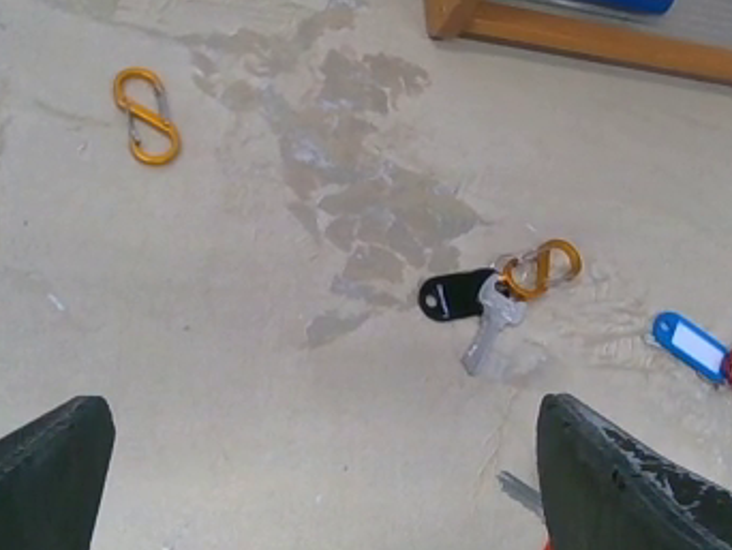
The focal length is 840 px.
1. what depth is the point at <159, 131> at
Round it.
39 centimeters
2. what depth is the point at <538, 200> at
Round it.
44 centimeters
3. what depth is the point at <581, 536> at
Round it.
12 centimeters
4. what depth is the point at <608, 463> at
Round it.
11 centimeters
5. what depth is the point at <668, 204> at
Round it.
47 centimeters
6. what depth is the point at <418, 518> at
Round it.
35 centimeters
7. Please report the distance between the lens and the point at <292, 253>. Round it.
38 centimeters
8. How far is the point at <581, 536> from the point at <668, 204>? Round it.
39 centimeters
